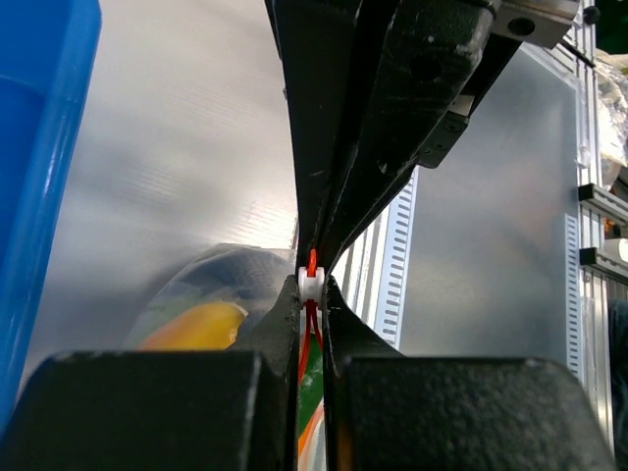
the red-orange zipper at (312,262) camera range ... 0.152 metres
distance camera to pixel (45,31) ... 0.266 metres
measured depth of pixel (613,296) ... 0.699 metres
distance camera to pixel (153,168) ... 0.354 metres
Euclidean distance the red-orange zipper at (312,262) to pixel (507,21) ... 0.099 metres
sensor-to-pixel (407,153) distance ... 0.125 metres
